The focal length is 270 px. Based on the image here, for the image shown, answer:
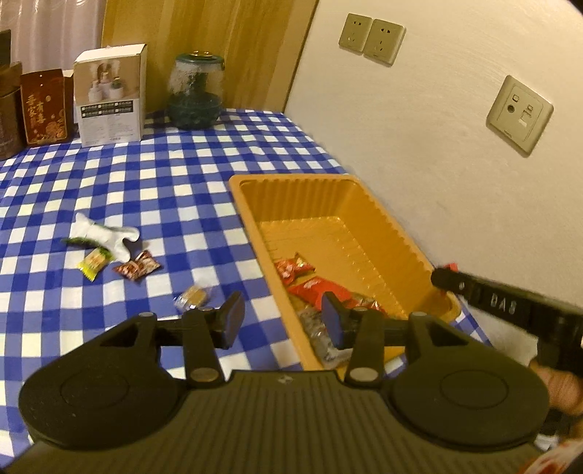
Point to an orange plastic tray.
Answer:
(251,204)

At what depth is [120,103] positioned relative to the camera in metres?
0.40

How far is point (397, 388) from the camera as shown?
0.05m

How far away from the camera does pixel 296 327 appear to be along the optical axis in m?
0.21

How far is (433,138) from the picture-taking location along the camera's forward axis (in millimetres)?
382

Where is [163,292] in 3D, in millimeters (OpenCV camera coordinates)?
(-132, 69, 273)

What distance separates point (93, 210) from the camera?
32.5 cm

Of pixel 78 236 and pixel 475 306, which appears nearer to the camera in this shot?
pixel 475 306

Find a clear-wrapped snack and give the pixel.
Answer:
(192, 296)

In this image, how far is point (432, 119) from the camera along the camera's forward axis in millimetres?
376

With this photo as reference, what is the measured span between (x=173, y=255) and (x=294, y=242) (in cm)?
16.4

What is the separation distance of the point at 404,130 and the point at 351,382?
47.4 centimetres

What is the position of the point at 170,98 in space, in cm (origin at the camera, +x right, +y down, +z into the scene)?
(-24.0, -28.0, 49.5)

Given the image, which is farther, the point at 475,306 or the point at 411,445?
the point at 475,306

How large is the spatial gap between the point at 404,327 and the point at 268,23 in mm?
707

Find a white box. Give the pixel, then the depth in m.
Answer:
(109, 97), 0.379 m

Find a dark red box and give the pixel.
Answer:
[45,106]

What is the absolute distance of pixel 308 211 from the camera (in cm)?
41.5

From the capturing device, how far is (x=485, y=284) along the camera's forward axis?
140mm

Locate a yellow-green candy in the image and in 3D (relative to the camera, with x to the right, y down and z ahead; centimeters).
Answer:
(95, 262), at (-22.0, 3.8, 26.2)

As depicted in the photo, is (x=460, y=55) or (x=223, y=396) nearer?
(x=223, y=396)

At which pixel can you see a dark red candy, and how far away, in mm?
(137, 267), 269 mm

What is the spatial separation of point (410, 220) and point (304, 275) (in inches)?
9.65
